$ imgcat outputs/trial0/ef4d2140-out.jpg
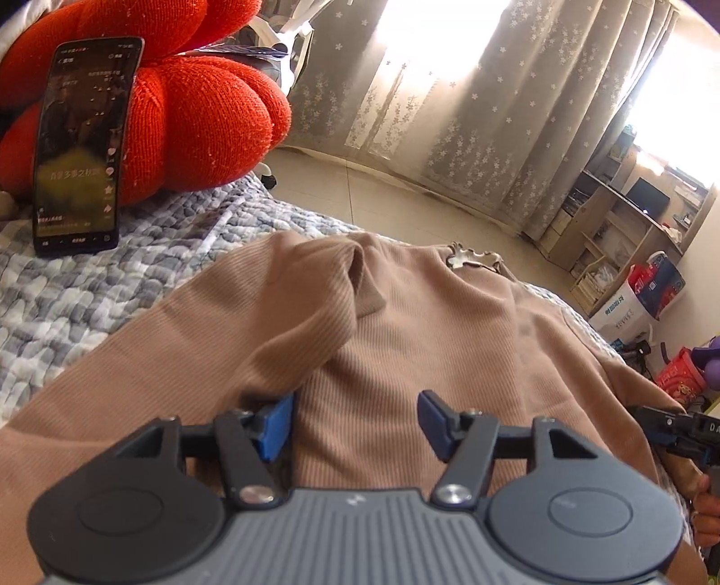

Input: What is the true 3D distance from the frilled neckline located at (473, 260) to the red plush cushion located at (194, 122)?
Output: 31.1 centimetres
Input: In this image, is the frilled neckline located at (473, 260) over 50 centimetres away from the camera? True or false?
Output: false
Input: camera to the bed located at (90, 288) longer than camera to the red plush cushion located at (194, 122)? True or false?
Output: false
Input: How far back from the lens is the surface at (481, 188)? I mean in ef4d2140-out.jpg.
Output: 191.4 centimetres
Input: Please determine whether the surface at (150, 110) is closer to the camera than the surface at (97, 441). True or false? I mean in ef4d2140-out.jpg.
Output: false
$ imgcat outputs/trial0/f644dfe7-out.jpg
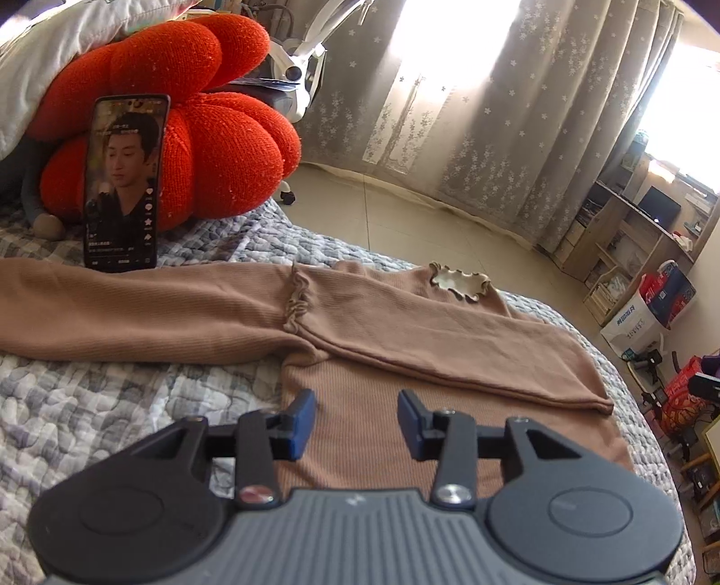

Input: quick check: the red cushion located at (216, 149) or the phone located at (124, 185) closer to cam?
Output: the phone
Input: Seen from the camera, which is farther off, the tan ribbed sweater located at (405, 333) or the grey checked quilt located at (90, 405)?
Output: the tan ribbed sweater
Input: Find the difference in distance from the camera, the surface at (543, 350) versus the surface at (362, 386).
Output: 11.2 centimetres
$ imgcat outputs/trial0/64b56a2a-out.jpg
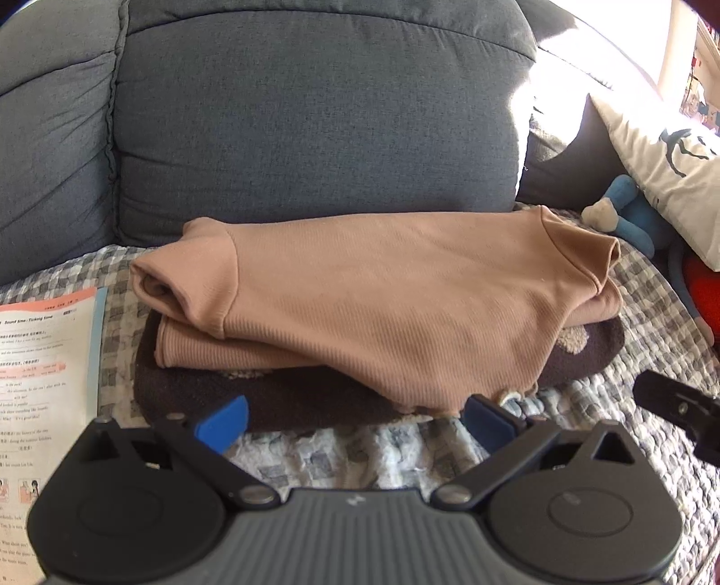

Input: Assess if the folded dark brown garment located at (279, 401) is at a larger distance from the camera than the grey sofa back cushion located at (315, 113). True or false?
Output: false
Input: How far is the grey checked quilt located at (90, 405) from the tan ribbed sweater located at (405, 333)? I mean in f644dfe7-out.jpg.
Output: 25.7 centimetres
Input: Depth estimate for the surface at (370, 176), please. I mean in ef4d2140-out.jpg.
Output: 183.1 centimetres
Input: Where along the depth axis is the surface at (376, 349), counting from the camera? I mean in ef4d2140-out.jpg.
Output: 20.1 centimetres
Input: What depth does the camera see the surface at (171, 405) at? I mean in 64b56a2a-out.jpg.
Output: 17.5 centimetres
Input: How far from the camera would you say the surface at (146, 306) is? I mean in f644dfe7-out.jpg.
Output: 22.3 centimetres
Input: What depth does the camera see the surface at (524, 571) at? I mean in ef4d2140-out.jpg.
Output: 3.8 centimetres
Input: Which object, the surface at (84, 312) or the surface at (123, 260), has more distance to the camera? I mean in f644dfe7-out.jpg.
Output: the surface at (123, 260)
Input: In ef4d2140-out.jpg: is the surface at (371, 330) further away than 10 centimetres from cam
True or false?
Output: true
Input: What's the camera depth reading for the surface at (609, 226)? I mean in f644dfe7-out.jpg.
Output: 180.3 centimetres
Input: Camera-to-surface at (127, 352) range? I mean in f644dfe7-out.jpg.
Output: 19.1 centimetres
